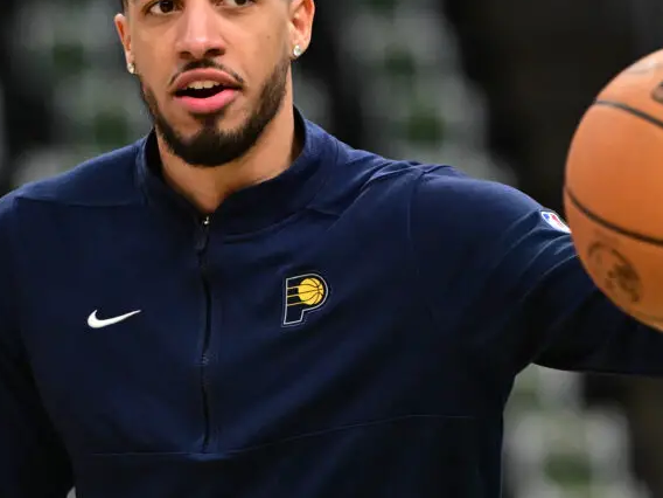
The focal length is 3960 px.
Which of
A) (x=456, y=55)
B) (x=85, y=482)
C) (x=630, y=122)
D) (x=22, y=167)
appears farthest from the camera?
(x=456, y=55)

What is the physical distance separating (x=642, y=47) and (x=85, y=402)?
16.7 metres

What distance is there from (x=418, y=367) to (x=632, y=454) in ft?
34.0

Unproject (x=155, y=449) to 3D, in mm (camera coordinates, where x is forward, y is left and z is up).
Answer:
(5657, 250, -285)

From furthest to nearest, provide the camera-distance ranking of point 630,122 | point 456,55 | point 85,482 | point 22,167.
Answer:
1. point 456,55
2. point 22,167
3. point 85,482
4. point 630,122

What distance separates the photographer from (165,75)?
5687mm

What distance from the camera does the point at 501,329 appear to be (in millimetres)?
5560

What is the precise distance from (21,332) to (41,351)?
0.08m

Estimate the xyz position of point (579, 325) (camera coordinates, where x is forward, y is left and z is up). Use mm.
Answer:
(5328, -334, -103)

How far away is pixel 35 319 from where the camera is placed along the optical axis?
19.5 ft

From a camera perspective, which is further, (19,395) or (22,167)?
(22,167)

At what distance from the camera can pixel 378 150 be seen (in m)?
19.5

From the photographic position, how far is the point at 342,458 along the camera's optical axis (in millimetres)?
5566

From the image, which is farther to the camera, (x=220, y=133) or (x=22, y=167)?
(x=22, y=167)

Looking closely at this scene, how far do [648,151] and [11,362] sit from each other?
1478mm

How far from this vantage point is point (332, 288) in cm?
574

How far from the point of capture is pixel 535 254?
5531mm

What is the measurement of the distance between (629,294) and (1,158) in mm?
13776

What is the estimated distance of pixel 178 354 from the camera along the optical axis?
18.8 ft

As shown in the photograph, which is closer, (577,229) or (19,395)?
(577,229)

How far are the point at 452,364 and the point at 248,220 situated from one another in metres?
0.42

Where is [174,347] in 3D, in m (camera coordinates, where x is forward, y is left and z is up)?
(5.74, 0.23, -0.14)

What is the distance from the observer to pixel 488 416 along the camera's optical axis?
568 centimetres
